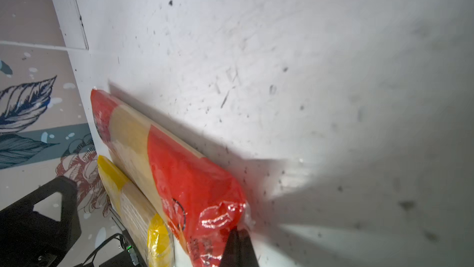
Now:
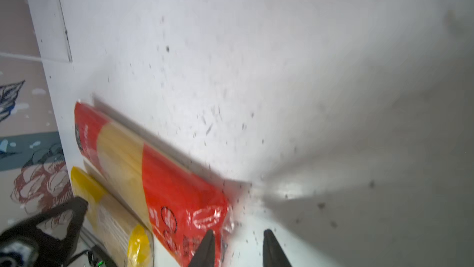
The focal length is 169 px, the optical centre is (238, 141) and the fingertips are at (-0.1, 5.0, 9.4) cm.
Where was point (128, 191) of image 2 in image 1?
[141, 179]
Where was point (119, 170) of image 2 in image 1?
[131, 156]
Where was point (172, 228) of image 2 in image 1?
[181, 224]
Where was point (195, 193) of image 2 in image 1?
[205, 184]
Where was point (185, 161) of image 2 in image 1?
[199, 143]
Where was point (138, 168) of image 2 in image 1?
[145, 154]
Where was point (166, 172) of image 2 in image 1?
[173, 157]
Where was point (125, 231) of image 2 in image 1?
[144, 220]
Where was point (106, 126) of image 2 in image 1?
[115, 110]
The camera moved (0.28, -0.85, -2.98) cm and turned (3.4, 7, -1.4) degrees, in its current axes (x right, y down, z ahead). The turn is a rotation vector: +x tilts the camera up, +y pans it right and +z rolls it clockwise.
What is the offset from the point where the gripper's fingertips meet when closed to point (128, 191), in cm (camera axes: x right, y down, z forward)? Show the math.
In image 1: (141, 179)
Lens distortion: small
Corrected for the turn = (141, 179) rotated by (-3.4, -7, 1.4) degrees = (108, 191)
Shift in x = 108 - 128 = -20 px
Pixels from centre = 108 - 238 = -130 px
Depth = (focal length * move right - pixels from centre * move ahead) / shift = (169 * 0.28 - (-130) * (-2.98)) / (-20) = (47.32 - 387.4) / (-20) = -340.08 / (-20) = 17.0 cm
Right of the camera ≈ -11.2 cm
Down from the camera ≈ 4.7 cm
From the fingertips = (right, down, depth) - fingertips = (-11.2, 4.7, 17.0) - (-0.1, 5.0, 9.4) = (-11.1, -0.3, 7.6) cm
Between the fingers? no
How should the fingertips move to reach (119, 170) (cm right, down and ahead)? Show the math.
In image 1: (131, 156)
Lens distortion: small
Corrected for the turn = (131, 156) rotated by (-3.4, -7, 1.4) degrees = (98, 165)
Shift in x = 98 - 119 = -21 px
Pixels from centre = 98 - 238 = -140 px
Depth = (focal length * move right - pixels from centre * move ahead) / shift = (169 * 0.28 - (-140) * (-2.98)) / (-21) = (47.32 - 417.2) / (-21) = -369.88 / (-21) = 17.6 cm
Right of the camera ≈ -12.6 cm
Down from the camera ≈ 2.9 cm
From the fingertips = (right, down, depth) - fingertips = (-12.6, 2.9, 17.6) - (-0.1, 5.0, 9.4) = (-12.5, -2.1, 8.2) cm
Between the fingers? no
